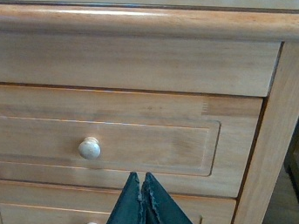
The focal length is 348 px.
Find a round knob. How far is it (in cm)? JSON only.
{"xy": [88, 147], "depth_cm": 39.5}
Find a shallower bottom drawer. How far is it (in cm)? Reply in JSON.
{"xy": [43, 220], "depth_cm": 50.3}
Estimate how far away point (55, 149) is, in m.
0.43
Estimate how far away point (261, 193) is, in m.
0.42
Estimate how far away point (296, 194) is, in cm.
78.2
